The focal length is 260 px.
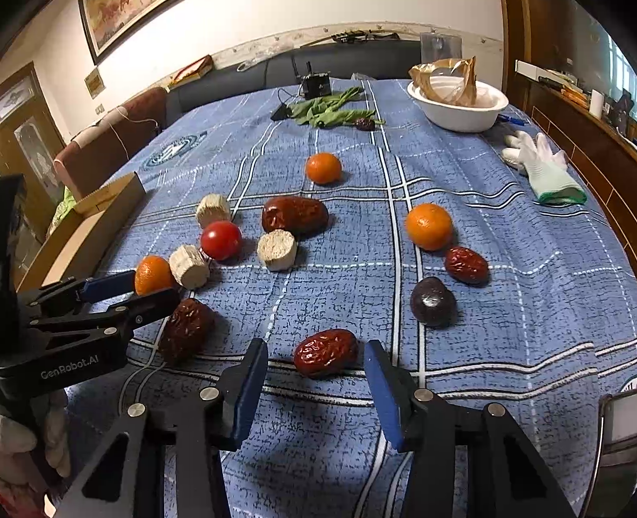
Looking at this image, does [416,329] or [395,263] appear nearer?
[416,329]

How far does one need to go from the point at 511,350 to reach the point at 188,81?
190.1 cm

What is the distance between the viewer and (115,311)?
10.0 cm

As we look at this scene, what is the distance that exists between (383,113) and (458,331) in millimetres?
354

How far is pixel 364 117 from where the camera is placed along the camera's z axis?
12.82 inches

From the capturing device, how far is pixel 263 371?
97 mm

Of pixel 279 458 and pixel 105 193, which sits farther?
pixel 105 193

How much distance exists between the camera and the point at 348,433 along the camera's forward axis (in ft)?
0.31

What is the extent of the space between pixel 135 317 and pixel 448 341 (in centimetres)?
17.2

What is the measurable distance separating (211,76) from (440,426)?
69.59 inches

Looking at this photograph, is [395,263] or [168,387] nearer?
[168,387]

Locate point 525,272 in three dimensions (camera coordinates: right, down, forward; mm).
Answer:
(147, 6, 138)

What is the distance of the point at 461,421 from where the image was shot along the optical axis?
0.191 feet

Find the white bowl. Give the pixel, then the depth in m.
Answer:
[459, 110], 0.240 m

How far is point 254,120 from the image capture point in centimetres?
41.6

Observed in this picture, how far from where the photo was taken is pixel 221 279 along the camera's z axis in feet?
0.57

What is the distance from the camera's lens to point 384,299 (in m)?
0.14

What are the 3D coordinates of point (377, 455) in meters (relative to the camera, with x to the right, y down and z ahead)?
(0.025, 0.081, 0.081)
